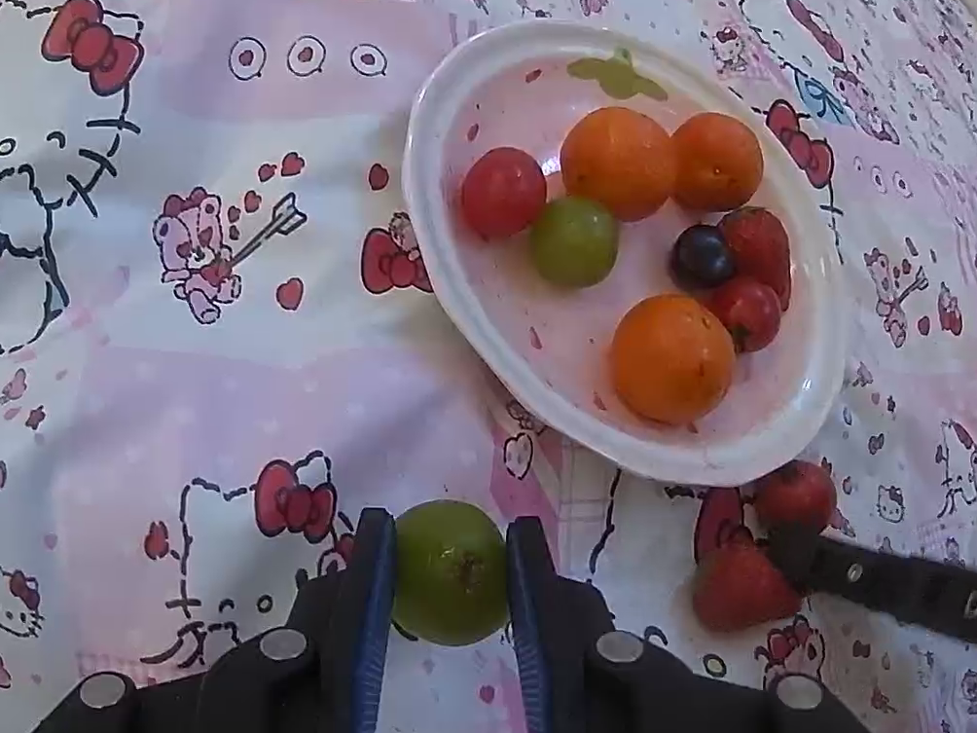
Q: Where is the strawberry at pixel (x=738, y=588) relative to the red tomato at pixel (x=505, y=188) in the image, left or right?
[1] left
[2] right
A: 2
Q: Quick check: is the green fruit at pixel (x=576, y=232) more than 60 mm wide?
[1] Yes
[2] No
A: 2
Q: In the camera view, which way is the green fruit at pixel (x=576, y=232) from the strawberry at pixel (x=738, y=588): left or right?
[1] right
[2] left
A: 2
